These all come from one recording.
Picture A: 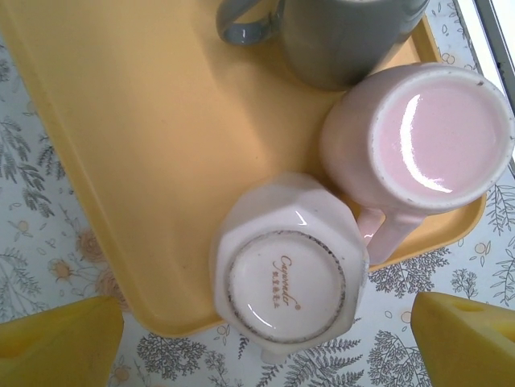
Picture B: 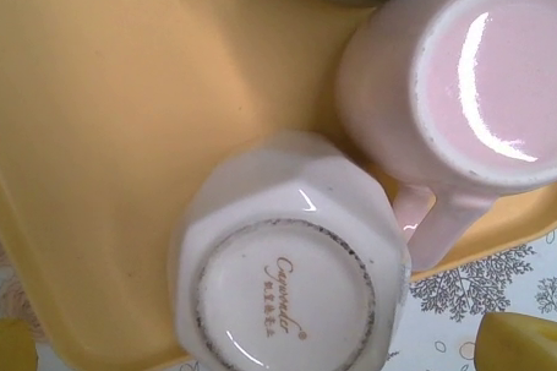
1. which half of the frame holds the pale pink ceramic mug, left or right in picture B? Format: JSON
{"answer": "right"}
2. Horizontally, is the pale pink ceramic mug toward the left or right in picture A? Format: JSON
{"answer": "right"}
